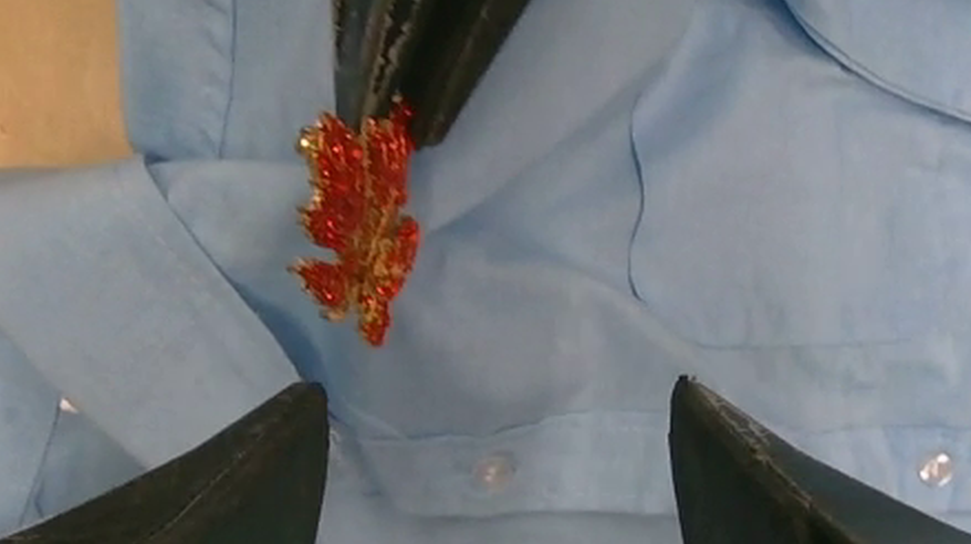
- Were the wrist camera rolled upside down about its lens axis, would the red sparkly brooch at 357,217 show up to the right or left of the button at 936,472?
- Right
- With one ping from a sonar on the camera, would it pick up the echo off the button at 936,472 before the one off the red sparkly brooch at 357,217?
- No
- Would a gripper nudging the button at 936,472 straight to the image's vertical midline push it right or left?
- Left
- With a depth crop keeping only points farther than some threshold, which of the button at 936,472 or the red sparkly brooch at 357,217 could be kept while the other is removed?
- The button
